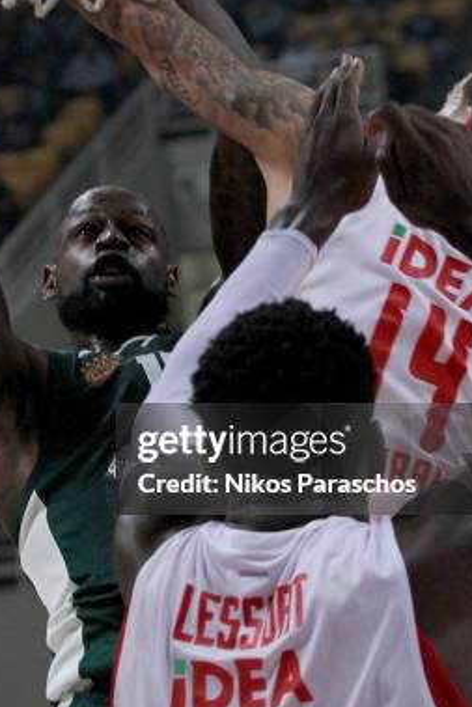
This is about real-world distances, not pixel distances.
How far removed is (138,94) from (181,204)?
1.26m

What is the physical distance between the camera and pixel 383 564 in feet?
10.2

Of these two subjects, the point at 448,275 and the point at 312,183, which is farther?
the point at 448,275

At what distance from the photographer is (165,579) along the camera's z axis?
3.29 meters

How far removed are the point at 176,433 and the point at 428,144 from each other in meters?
0.69

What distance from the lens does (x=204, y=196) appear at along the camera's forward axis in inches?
710

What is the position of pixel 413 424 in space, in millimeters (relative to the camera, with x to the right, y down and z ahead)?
(240, 96, 4317)

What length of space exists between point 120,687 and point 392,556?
40 centimetres

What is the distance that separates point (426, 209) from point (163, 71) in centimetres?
118

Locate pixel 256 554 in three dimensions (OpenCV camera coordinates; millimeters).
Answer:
(21, 204, 3228)

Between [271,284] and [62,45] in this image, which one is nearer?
[271,284]

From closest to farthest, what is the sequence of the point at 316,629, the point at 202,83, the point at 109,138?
the point at 316,629
the point at 202,83
the point at 109,138

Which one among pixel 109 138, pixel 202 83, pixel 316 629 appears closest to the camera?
pixel 316 629

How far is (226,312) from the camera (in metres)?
3.43

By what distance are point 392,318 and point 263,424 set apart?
1.13 m

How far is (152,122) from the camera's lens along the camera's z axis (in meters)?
18.8

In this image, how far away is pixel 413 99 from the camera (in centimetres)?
1886

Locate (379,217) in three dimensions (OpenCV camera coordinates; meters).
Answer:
(0.20, -0.19, 4.43)

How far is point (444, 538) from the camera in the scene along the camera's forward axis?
307 centimetres

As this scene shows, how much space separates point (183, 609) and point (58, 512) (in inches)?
49.3

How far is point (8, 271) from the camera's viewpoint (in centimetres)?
1742

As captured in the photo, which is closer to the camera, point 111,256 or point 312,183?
point 312,183

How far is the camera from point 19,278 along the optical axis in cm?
1740
